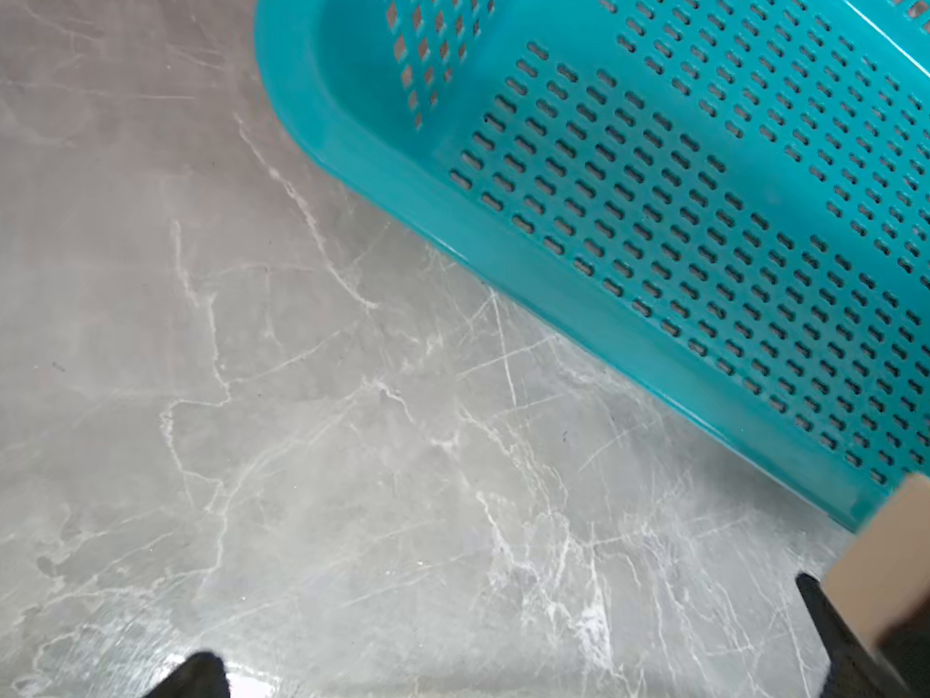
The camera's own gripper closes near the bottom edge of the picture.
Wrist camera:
Could you tell me the side and height adjustment to line the gripper up with the teal basket located at <899, 108>? Use millimetres. Number only. Positive means right and down.
183, -46

If we only count the gripper's forward direction, how far is the teal basket located at <899, 108> from the fingertips? Use millimetres. Number only.
257

